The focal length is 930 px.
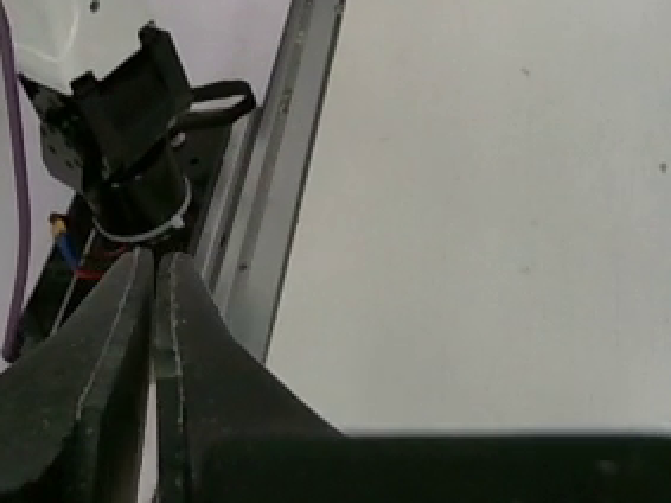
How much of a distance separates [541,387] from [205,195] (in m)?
0.247

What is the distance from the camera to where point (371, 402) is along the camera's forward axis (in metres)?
0.481

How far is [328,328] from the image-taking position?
1.697 ft

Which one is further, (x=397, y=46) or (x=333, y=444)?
(x=397, y=46)

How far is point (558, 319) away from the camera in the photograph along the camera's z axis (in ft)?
1.622

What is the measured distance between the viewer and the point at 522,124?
1.949 ft

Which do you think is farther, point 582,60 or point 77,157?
point 582,60

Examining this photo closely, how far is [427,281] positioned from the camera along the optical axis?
52.6cm

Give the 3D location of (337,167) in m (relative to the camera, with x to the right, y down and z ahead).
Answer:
(0.000, -0.055, 0.603)

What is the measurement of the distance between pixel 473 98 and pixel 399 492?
1.972 feet

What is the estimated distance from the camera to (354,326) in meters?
0.515

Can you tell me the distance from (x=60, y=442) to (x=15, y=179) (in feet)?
1.899

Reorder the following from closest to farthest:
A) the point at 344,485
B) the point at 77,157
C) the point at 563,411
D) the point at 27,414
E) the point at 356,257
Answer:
the point at 344,485 → the point at 27,414 → the point at 563,411 → the point at 77,157 → the point at 356,257

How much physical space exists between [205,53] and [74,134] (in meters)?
0.247

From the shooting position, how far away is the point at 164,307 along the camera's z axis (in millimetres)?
116

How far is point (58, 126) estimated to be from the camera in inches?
19.17

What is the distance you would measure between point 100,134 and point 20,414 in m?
0.420

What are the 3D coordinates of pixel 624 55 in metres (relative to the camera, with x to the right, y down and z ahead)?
(0.184, -0.127, 0.619)

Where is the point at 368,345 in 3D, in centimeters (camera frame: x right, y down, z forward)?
(1.6, 4.9, 50.5)

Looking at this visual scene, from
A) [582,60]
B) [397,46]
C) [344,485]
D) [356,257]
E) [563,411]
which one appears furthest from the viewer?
[397,46]

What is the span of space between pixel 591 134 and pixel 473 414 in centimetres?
20.3

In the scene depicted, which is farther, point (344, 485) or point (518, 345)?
point (518, 345)

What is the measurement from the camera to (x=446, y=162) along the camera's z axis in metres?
0.586
